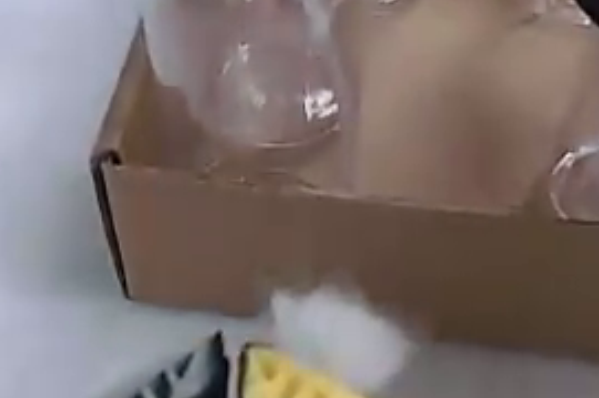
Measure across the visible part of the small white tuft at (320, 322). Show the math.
Physical span ≈ 3.2 cm
Endpoints: (273, 298), (403, 365)
Span in the image = √((403 − 273)² + (365 − 298)²) = 146 px
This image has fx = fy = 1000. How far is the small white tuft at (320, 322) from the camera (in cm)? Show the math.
Depth = focal length × physical span ÷ span in the image = 1000 × 3.2 ÷ 146 = 21.9 cm
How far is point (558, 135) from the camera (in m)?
0.27
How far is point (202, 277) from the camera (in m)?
0.22
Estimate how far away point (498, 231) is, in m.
0.20
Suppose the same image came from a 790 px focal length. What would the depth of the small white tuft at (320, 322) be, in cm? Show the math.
Depth = focal length × physical span ÷ span in the image = 790 × 3.2 ÷ 146 = 17.3 cm
